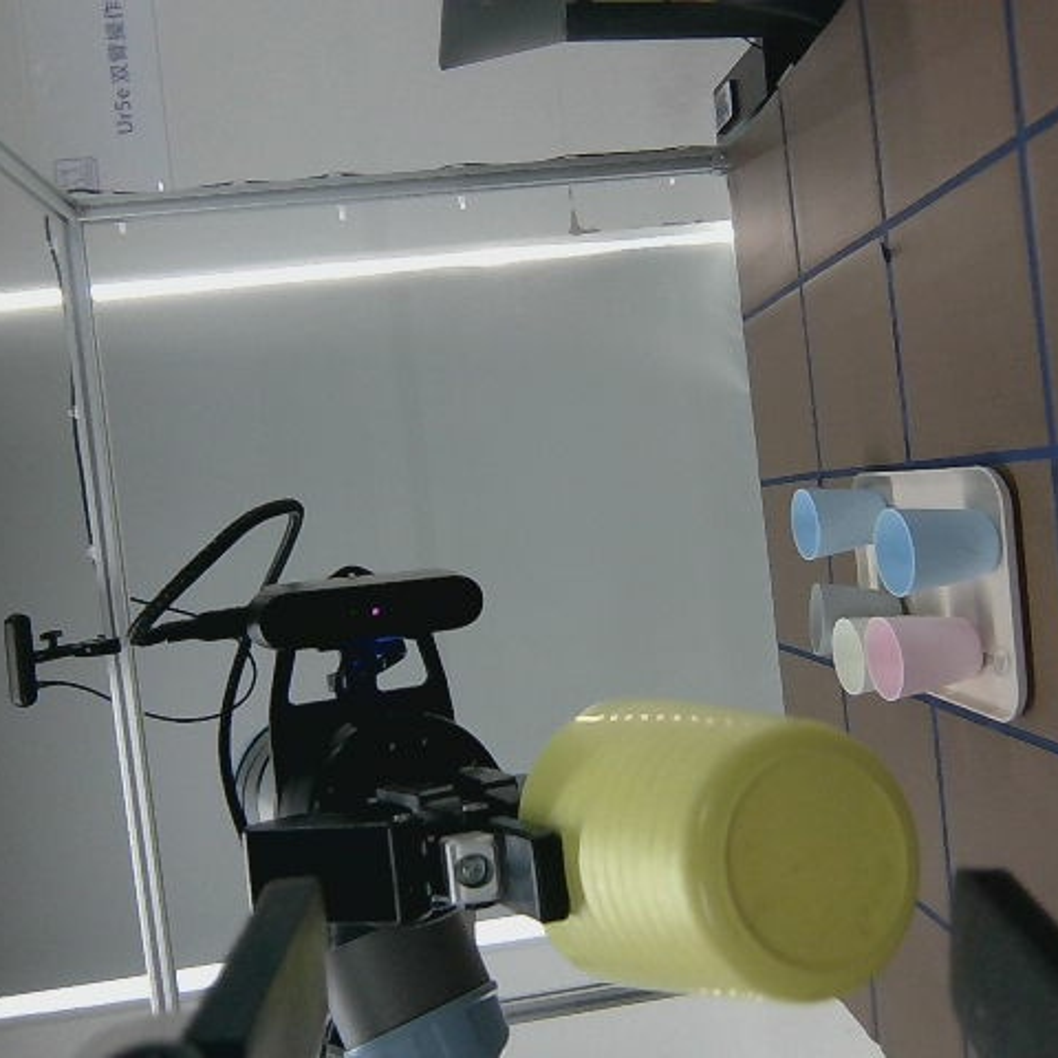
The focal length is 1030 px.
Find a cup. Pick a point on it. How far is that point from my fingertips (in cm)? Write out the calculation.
Where the fingertips would meet: at (630, 898), depth ≈ 16.0 cm
Cup: at (926, 549), depth ≈ 85.1 cm
Forward = object depth - fingertip depth = 85.1 - 16.0 = 69.1 cm
Right of the fingertips ≈ 29.6 cm
Down from the fingertips ≈ -4.0 cm
Distance = √(forward² + right² + down²) = √(69.1² + 29.6² + (-4.0)²) = 75.3 cm
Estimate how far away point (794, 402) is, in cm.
132.0
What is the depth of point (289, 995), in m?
0.127
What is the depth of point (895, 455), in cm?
104.9
